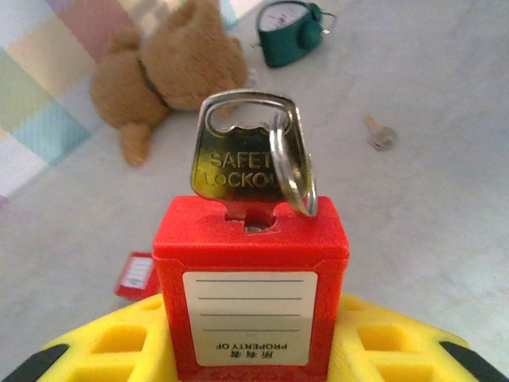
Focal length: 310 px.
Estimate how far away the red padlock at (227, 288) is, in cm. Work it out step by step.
Actual size ≈ 3.6 cm
Edges: (161, 288), (340, 288)
Size in pixels = 340 − 161 = 179 px
Depth = focal length × actual size / size in pixels = 310 × 3.6 / 179 = 6.2 cm
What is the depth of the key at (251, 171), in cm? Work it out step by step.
Actual size ≈ 2.6 cm
Edges: (251, 90), (251, 218)
Size in pixels = 218 − 90 = 128 px
Depth = focal length × actual size / size in pixels = 310 × 2.6 / 128 = 6.3 cm
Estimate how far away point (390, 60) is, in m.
0.382
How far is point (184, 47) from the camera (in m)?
0.371
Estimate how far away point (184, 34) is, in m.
0.373
